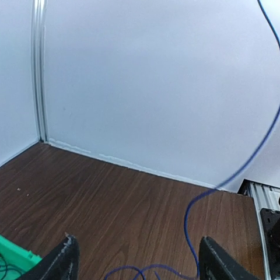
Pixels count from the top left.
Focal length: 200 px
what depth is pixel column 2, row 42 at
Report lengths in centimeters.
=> About 41.5 centimeters
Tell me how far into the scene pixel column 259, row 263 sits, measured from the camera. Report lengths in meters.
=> About 0.281 meters
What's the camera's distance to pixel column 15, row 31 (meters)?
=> About 0.444 meters
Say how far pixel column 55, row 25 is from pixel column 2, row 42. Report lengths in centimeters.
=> About 17.2 centimeters
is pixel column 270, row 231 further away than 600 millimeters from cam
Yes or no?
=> No
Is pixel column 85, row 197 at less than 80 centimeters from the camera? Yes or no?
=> Yes
